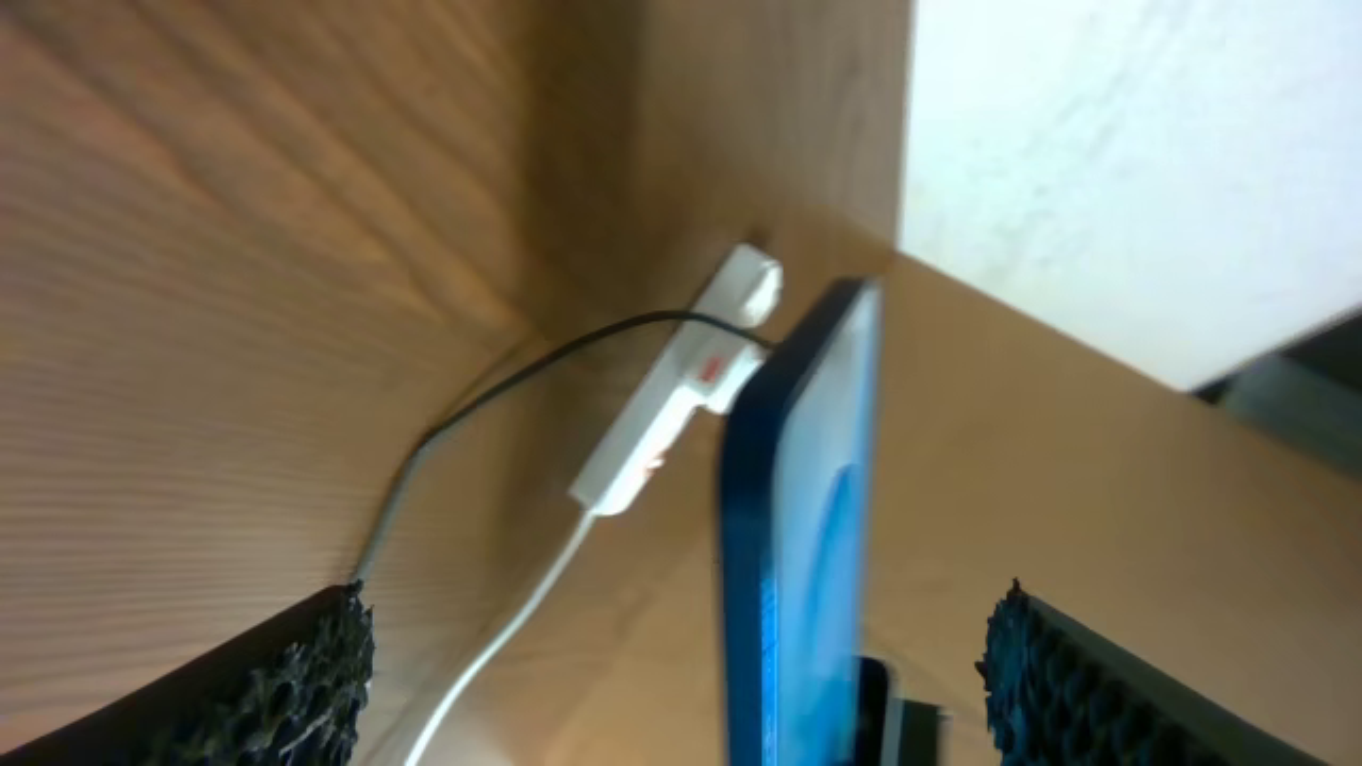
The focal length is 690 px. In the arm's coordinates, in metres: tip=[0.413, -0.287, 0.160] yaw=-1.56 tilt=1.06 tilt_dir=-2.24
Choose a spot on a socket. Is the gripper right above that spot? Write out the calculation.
Socket: at (654, 422)
Going straight down, the gripper lands at: (51, 144)
Offset right in the image ≈ 0.143 m
Offset up in the image ≈ -0.306 m
Image right, in the arm's axes = (cos(yaw), sin(yaw)) = (cos(-1.56), sin(-1.56)) = (0.011, -1.000)
Image up, in the arm's axes = (-sin(yaw), cos(yaw)) = (1.000, 0.011)
Move = offset right · image right + offset up · image up = 0.143 · (0.011, -1.000) + (-0.306) · (1.000, 0.011) = (-0.304, -0.146) m
New position = tip + move = (0.413, -0.287) + (-0.304, -0.146) = (0.109, -0.433) m
Distance to move = √((-0.304)² + (-0.146)²) = 0.337 m
Lined up (within 0.02 m)? 0.337 ≥ 0.02, so no
